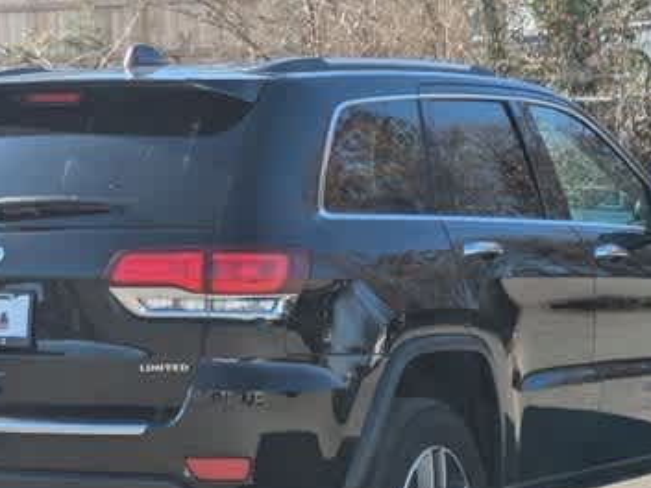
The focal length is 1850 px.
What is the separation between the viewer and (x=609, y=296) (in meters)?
7.01

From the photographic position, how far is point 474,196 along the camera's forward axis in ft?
21.2

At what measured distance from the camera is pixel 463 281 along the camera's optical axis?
611 cm

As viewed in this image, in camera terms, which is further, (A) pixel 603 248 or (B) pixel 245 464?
(A) pixel 603 248

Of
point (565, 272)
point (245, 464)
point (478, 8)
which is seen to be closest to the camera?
point (245, 464)

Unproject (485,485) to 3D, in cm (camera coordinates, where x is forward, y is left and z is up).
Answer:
(620, -54, -81)

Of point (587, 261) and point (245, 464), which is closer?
point (245, 464)

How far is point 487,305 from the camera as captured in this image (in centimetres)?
621

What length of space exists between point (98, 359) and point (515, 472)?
1729 mm

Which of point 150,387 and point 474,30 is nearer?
point 150,387

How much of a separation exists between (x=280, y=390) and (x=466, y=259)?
3.63ft

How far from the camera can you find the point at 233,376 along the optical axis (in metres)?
5.30

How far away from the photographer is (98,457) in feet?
17.6

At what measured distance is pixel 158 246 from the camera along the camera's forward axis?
5.39 meters

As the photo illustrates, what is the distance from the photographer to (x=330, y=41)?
1799 centimetres

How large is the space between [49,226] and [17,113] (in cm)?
55

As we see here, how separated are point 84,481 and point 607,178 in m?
2.90

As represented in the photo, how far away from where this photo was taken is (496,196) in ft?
21.6

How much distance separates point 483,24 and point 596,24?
1055 mm

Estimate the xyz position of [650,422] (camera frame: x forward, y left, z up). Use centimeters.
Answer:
(728, -128, -70)

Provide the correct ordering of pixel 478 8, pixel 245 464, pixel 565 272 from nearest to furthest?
pixel 245 464 → pixel 565 272 → pixel 478 8

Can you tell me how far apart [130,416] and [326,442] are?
0.58m

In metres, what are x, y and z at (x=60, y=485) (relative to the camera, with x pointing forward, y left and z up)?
(5.38, 0.78, -0.70)
